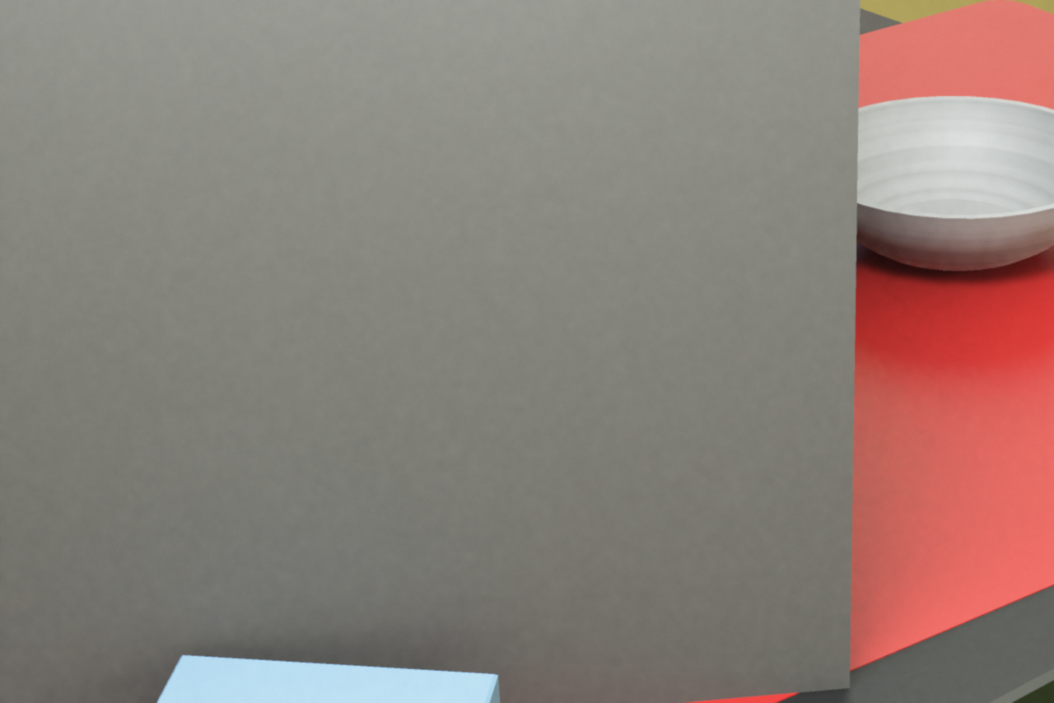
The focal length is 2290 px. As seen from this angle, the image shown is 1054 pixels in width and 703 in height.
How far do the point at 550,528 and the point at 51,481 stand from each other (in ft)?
0.43

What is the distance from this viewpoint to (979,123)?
926mm

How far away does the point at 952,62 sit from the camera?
1.07m

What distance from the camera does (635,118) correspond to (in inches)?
21.90

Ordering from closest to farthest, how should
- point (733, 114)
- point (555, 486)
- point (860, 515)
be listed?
point (733, 114), point (555, 486), point (860, 515)

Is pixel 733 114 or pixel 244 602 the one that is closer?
pixel 733 114

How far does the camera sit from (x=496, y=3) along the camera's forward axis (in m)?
0.54

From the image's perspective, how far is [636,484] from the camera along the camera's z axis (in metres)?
0.60

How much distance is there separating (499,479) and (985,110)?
0.40 m

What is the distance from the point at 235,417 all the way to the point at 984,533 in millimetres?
251

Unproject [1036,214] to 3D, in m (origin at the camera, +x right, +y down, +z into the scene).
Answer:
(0.184, -0.050, 0.827)

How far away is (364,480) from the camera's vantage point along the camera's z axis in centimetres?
59.7

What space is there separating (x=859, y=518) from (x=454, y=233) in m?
0.21

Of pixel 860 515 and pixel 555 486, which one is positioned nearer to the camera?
pixel 555 486

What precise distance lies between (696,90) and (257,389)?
13.5 cm

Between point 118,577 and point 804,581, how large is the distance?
18.5 cm

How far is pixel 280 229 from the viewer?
56.3 cm

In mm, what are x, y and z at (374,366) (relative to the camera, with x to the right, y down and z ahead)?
(-39, 4, 582)

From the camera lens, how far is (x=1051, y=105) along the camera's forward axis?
3.324 feet

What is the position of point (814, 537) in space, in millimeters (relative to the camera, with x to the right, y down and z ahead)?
(78, 50, 616)

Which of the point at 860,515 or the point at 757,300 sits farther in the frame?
the point at 860,515

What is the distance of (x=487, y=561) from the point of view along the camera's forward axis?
61.2 centimetres

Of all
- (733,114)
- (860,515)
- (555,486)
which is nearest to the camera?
(733,114)
